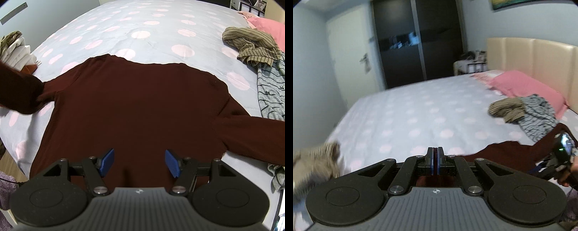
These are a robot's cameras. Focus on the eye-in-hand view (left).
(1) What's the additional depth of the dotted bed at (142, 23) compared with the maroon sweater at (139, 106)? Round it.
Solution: Around 24 cm, I think.
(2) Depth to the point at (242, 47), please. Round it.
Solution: Maybe 30 cm.
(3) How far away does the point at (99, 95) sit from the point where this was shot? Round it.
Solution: Maybe 28 cm.
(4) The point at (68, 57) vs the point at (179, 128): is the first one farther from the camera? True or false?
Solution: True
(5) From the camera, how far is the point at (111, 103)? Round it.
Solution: It's about 26 cm away.
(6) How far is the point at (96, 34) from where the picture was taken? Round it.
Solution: The camera is 49 cm from the point at (96, 34).
